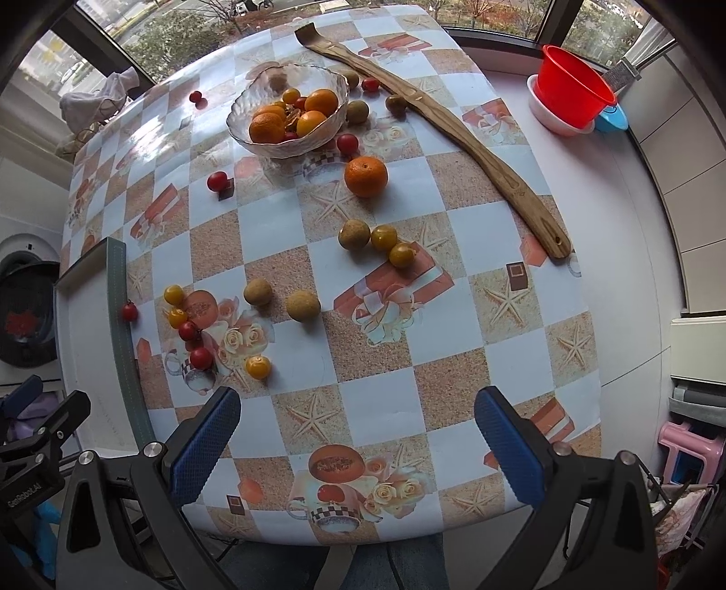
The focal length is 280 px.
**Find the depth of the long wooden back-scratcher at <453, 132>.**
22.9 cm or so.

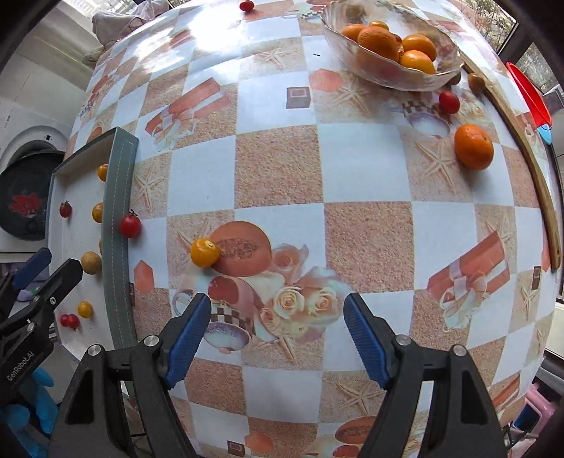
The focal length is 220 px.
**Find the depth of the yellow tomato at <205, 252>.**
14.7 cm or so.

